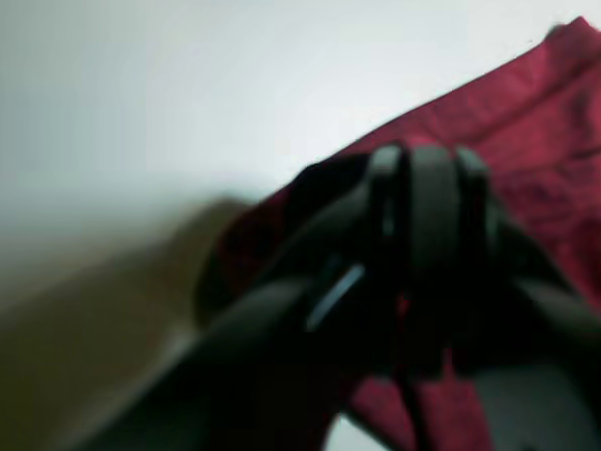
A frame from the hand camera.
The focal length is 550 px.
[request] Let me know the depth of the table seen at <62, 0>. Give it in centimeters.
[reply] 14.4
[request] Say the depth of the surface at <91, 236>. Give it in centimeters.
[reply] 14.2
[request] Estimate how far from the lens the surface at <557, 449> is. Give it in centimeters.
[reply] 6.5
[request] Estimate the distance between the camera and the surface at <3, 194>. Give it in centimeters.
[reply] 13.6
[request] I'd like the distance from the camera to the surface at <544, 106>. Give it in centimeters.
[reply] 20.8
[request] Checking: how far is the surface at <151, 123> from my camera right now? Give it in centimeters.
[reply] 15.0
[request] Give me the range from the camera to the surface at <412, 76>. Give it in centimeters.
[reply] 18.7
